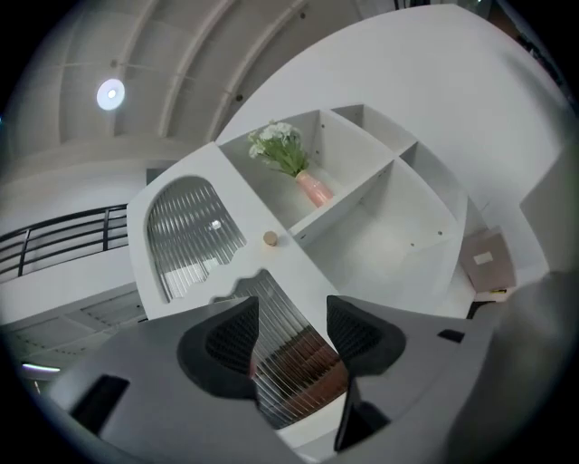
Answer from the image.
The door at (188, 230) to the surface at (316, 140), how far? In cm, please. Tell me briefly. Just about 56.5 cm.
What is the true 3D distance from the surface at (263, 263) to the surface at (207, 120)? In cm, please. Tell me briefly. About 499.6 cm, straight-line.
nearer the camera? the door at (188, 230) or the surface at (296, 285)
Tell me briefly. The surface at (296, 285) is nearer the lens.
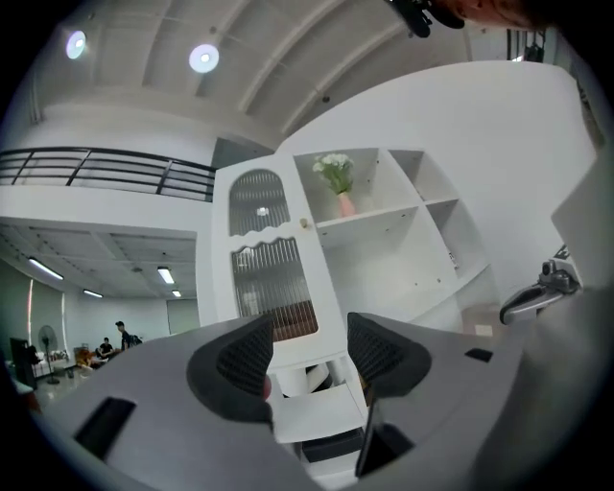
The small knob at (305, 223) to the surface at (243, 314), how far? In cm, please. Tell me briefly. Just about 27.4 cm.
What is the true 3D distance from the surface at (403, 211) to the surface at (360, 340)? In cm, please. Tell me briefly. About 50.7 cm, straight-line.
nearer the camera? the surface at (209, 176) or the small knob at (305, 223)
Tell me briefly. The small knob at (305, 223) is nearer the lens.
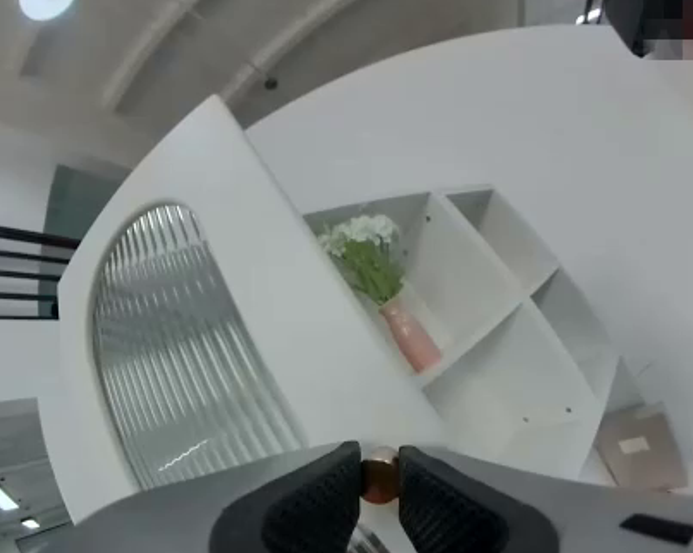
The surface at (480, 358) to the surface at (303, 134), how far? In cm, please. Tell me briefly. Just about 139.1 cm.
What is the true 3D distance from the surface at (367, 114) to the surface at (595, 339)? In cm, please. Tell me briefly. About 131.0 cm, straight-line.
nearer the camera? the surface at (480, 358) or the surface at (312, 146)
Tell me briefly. The surface at (480, 358) is nearer the lens.
